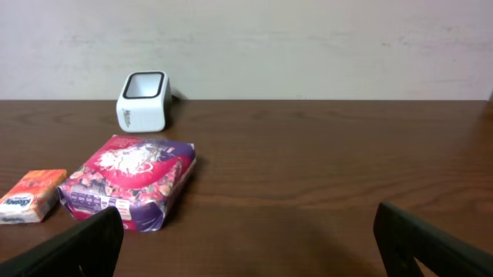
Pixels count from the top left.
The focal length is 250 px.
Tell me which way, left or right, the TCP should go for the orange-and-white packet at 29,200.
left
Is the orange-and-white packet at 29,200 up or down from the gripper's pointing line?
down
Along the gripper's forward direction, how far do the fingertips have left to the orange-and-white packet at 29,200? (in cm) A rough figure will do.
around 16 centimeters
